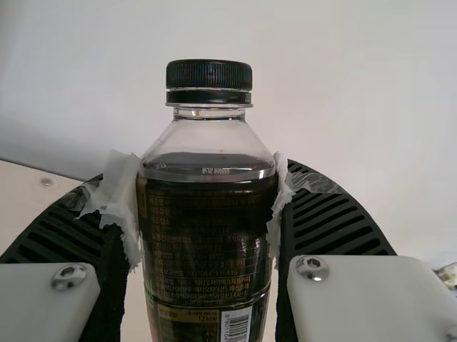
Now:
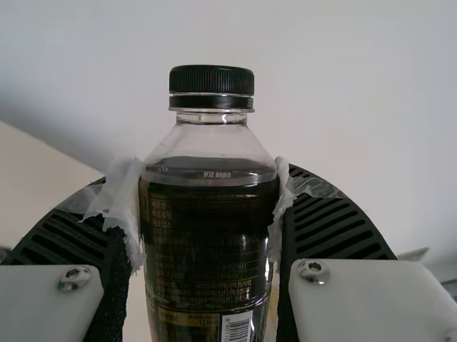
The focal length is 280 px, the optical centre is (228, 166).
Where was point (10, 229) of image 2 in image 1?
hidden
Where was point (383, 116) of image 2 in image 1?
out of view
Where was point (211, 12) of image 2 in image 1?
[314, 59]
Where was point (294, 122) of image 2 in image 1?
[419, 130]
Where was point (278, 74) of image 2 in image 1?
[393, 90]
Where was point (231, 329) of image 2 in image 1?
moved
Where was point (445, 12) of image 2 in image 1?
out of view
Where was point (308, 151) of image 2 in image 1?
[443, 154]
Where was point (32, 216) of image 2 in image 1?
hidden
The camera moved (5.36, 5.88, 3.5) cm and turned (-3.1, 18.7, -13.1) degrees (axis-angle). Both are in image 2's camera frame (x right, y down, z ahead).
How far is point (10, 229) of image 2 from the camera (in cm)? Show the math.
In image 1: hidden, so can't triangulate
Depth ≈ 40.3 cm
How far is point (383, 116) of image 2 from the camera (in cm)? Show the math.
In image 1: out of view, so can't triangulate
Depth ≈ 62.1 cm
